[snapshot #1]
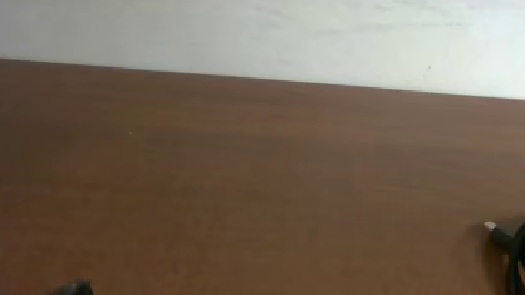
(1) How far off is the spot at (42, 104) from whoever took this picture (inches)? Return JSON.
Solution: {"answer_in": 21.8}
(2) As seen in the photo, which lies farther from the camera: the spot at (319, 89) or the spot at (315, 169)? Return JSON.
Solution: {"answer": "spot at (319, 89)"}
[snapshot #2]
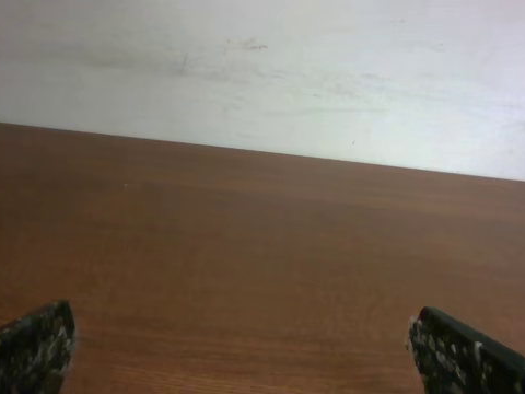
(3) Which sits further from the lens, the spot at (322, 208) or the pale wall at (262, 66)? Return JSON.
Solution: {"answer": "pale wall at (262, 66)"}
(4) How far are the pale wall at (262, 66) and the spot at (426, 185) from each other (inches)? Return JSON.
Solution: {"answer_in": 12.8}
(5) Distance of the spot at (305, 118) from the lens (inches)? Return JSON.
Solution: {"answer_in": 23.6}
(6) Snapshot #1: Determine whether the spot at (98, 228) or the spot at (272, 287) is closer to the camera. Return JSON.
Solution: {"answer": "spot at (272, 287)"}
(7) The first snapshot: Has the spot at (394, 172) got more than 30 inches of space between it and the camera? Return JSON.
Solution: {"answer": false}
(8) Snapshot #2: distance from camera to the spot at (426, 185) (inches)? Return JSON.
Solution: {"answer_in": 22.6}
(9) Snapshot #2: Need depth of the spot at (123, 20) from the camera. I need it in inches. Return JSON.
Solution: {"answer_in": 21.2}
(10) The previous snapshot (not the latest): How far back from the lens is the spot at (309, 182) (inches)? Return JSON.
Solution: {"answer_in": 16.7}
